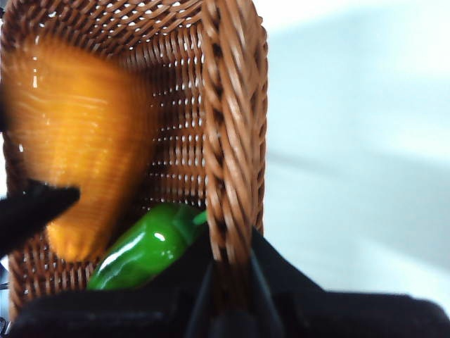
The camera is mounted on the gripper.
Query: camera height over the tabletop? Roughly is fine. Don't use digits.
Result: twenty-seven centimetres
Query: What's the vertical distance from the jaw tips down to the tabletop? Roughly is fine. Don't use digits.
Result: sixteen centimetres
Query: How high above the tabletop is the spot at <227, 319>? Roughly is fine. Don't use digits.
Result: nineteen centimetres
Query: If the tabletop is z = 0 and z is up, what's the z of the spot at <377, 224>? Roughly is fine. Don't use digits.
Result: zero centimetres
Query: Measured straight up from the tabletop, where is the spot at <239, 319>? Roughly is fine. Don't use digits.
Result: nineteen centimetres
